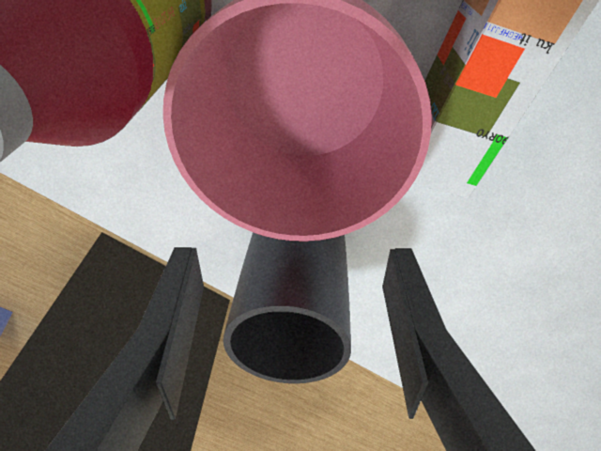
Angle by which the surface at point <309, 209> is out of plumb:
5°
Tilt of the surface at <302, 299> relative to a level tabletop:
90°
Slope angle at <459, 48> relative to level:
90°
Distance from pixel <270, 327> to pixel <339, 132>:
13.9 centimetres
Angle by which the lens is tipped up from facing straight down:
39°
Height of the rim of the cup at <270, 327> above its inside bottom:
9.1 centimetres
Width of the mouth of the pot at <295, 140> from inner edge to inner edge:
11.2 centimetres
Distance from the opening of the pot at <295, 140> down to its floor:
6.6 centimetres
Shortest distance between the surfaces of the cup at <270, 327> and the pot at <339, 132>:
2.3 centimetres
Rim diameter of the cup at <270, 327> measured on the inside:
6.6 centimetres
